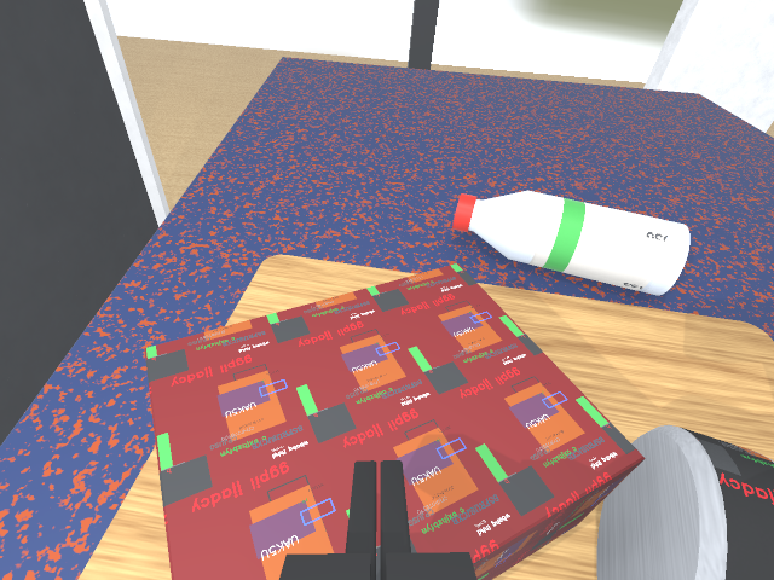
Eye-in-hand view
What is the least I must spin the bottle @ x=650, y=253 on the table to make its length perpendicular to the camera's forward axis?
Approximately 18°
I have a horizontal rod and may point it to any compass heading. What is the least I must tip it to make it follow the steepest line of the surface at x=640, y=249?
Approximately 54°
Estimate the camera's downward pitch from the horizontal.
Approximately 42°
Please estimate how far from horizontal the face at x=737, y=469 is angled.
Approximately 14°
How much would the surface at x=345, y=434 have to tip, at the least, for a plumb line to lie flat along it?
Approximately 90°
